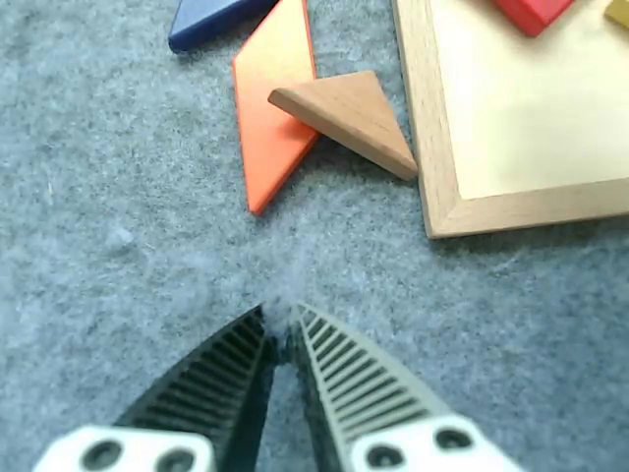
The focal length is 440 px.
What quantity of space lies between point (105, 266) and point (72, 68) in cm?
6.7

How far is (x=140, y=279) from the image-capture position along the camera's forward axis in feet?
0.452

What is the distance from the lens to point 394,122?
0.419 ft

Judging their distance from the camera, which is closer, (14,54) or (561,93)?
(561,93)

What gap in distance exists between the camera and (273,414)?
12.9 cm

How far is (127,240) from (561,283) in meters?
0.130

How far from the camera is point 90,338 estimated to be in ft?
0.449

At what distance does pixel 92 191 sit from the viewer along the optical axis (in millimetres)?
142

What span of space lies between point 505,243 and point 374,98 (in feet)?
0.185

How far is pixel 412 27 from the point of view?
0.426ft

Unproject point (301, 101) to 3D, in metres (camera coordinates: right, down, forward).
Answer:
(-0.003, -0.036, 0.118)

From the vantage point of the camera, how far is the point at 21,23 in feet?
0.495

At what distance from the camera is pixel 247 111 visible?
13.1cm

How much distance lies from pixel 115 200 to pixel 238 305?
52 mm

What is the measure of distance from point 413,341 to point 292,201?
0.180 feet

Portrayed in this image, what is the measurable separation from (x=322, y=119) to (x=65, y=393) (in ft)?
0.369

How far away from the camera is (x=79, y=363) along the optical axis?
13.6 cm

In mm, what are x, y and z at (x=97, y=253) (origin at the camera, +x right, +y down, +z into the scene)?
(-68, 5, 140)

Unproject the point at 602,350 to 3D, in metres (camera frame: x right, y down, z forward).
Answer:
(0.081, 0.032, 0.124)
